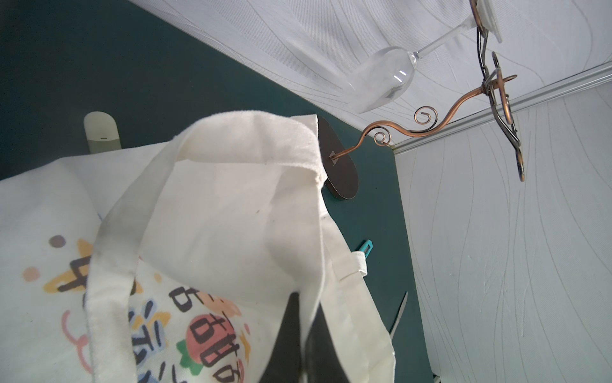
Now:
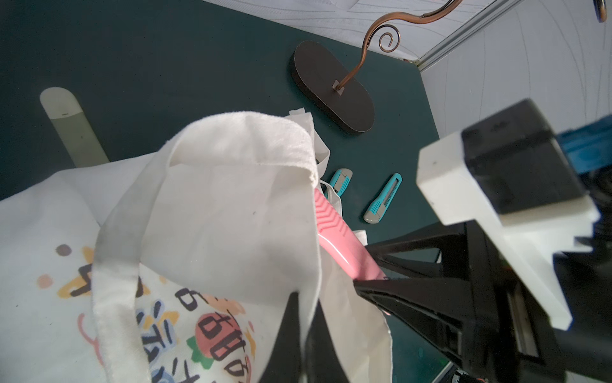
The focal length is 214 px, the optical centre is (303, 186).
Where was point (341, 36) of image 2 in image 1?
[340, 115]
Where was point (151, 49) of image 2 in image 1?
[191, 95]
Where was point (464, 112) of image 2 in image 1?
[424, 197]
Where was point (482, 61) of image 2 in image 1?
[441, 161]
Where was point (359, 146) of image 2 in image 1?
[342, 210]
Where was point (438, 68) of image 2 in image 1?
[408, 156]
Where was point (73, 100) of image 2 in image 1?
[114, 126]
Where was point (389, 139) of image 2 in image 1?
[366, 208]
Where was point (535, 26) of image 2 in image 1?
[478, 148]
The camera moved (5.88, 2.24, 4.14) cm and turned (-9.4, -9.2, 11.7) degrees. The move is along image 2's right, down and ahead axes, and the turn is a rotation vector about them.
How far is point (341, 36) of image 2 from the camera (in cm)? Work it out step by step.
In image 1: (340, 115)
Lens distortion: small, but non-square pixels can throw off triangulation
Depth by eye: about 50.3 cm
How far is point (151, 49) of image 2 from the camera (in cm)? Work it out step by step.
In image 1: (191, 95)
Lens distortion: small, but non-square pixels can throw off triangulation
Depth by eye: about 29.0 cm
